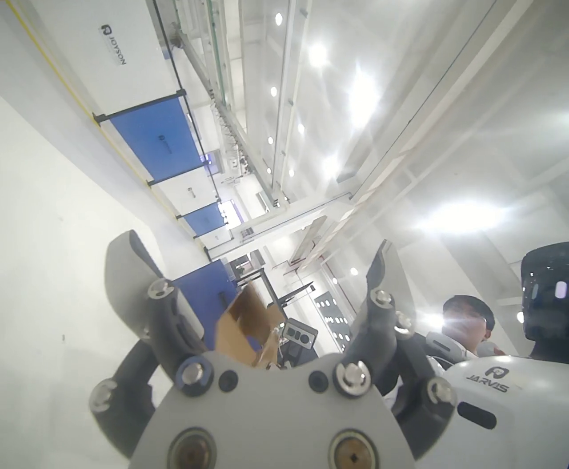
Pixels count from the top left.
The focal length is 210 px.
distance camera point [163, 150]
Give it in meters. 3.42 meters
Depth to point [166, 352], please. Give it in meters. 0.07 meters
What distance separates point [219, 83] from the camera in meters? 5.86 meters
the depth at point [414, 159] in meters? 4.43 meters
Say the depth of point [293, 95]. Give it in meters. 4.85 meters
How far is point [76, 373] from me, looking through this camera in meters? 0.24 meters
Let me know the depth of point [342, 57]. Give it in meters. 3.86 meters
